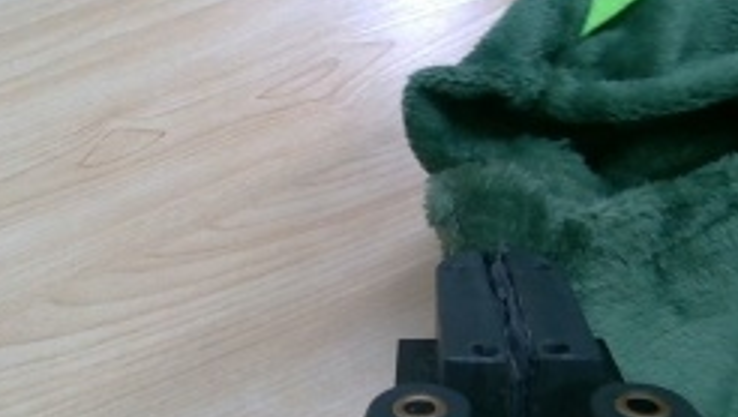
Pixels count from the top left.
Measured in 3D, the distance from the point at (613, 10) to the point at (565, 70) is 2.2 cm.
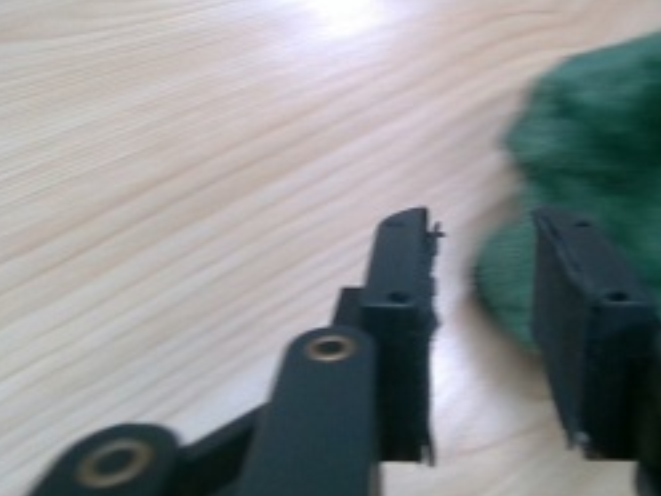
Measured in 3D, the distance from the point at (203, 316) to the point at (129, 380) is 2.7 cm.
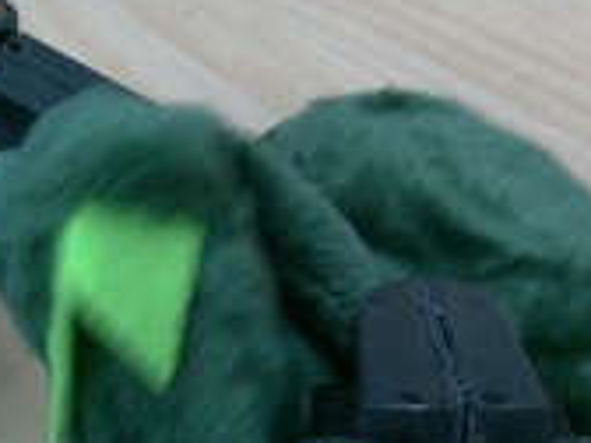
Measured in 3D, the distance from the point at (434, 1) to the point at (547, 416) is 26.4 cm.
